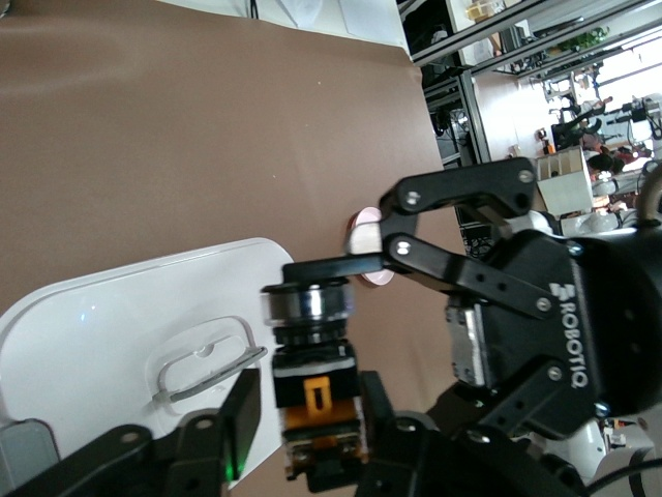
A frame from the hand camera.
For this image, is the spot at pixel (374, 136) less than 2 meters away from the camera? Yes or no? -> Yes
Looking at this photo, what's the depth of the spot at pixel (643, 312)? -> 14.5 centimeters
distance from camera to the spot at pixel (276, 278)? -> 48.5 centimeters
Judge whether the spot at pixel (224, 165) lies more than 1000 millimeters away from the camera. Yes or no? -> No
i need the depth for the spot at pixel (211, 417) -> 12.2 centimeters
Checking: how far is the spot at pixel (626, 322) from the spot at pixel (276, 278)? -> 38.0 centimeters
